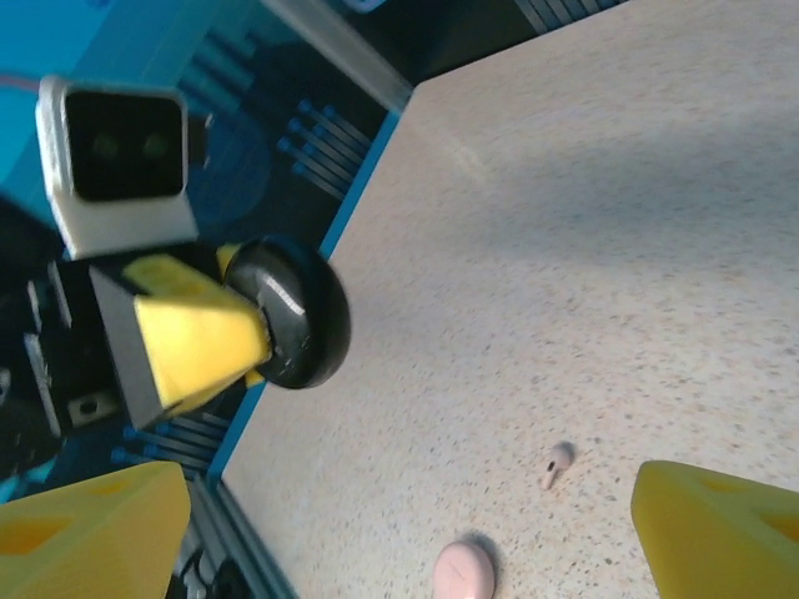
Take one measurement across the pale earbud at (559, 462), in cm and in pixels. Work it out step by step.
Actual size ≈ 3.0 cm
Edge pixels: (553, 482), (566, 441)
Size in pixels = √((566 − 553)² + (482 − 441)²) = 43 px
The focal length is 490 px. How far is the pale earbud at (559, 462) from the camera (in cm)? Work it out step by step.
Depth = focal length × actual size / size in pixels = 490 × 3.0 / 43 = 34.2 cm
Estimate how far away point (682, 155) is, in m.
0.38
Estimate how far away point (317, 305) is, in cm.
13.8
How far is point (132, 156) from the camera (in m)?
0.18
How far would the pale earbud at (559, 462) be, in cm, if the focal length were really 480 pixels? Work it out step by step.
Depth = focal length × actual size / size in pixels = 480 × 3.0 / 43 = 33.5 cm
